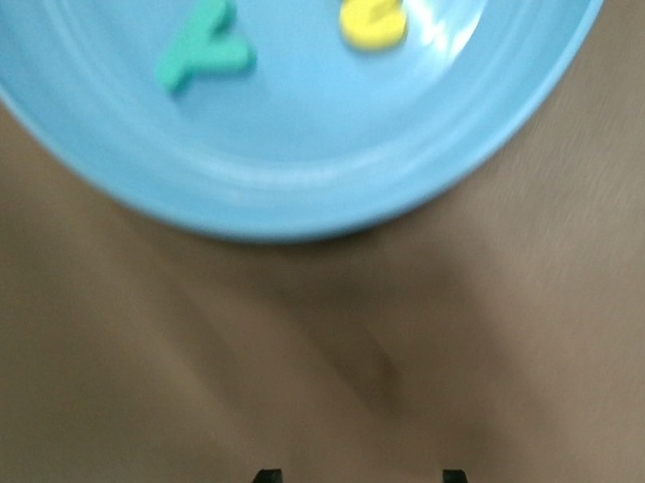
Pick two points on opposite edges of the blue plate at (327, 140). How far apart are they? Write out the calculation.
Actual size ≈ 14.8 cm
Edge pixels: (20, 120), (525, 120)
Size in the image = 525 - 20 = 505 px
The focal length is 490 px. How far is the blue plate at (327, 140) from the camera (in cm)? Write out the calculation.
Distance from the camera = focal length * actual size / size in the image = 490 * 14.8 / 505 = 14.4 cm
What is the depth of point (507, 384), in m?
0.177
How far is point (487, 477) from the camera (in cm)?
18.6
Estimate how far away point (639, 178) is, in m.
0.159
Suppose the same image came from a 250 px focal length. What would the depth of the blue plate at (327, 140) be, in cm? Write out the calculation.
Distance from the camera = focal length * actual size / size in the image = 250 * 14.8 / 505 = 7.3 cm
